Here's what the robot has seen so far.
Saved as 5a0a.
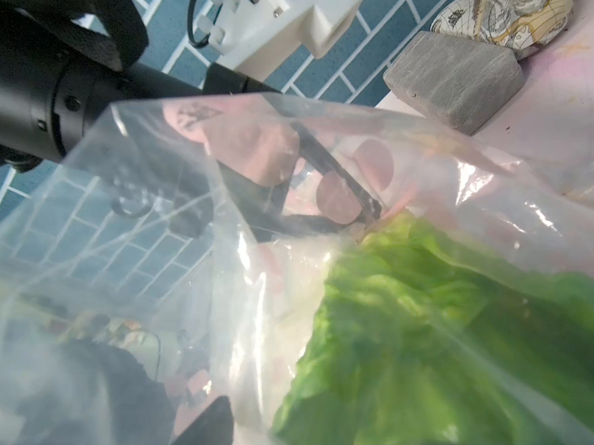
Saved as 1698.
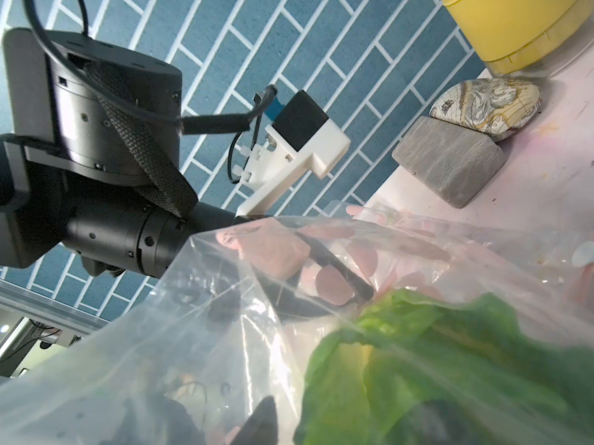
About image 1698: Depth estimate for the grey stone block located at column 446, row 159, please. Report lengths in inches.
11.1 inches, roughly.
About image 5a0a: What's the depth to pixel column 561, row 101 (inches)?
It's 7.5 inches away.
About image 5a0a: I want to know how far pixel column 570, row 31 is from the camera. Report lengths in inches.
Roughly 8.3 inches.
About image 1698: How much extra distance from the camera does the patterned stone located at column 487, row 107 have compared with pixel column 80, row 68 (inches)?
4.6 inches more distance.
